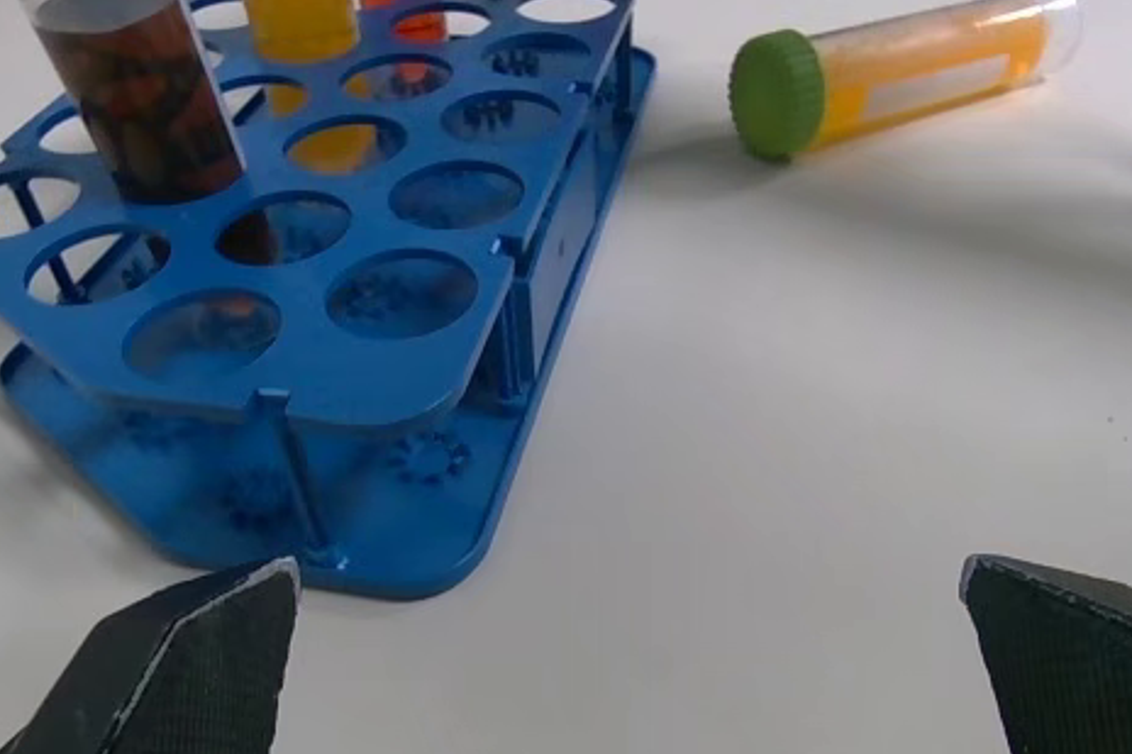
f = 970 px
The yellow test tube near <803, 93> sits 0.280 m from the camera.
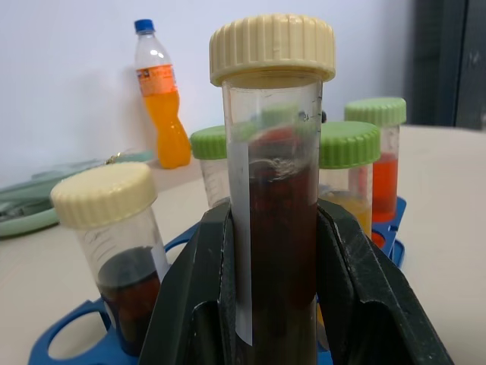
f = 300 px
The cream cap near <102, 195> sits 0.104 m from the camera.
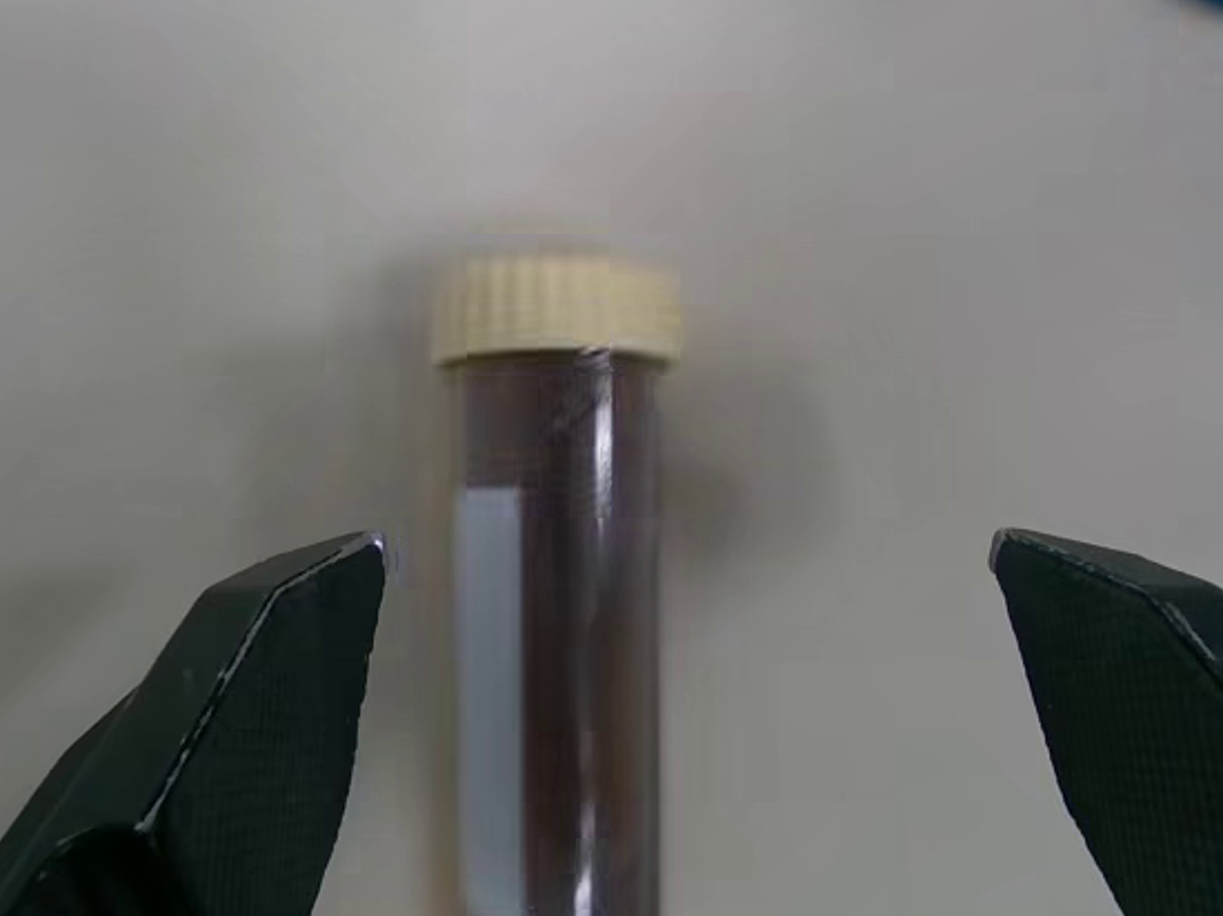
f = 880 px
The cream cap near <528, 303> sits 0.114 m from the camera.
